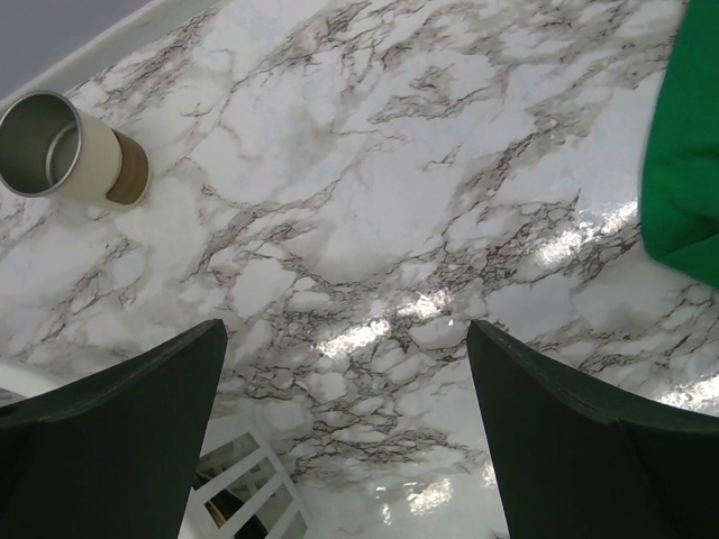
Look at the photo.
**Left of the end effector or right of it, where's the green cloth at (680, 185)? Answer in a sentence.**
To bring the tool in line with the green cloth at (680, 185), nudge it right.

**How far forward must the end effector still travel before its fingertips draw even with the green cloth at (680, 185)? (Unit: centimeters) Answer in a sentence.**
The gripper's remaining advance to be level with the green cloth at (680, 185) is 14.8 cm.

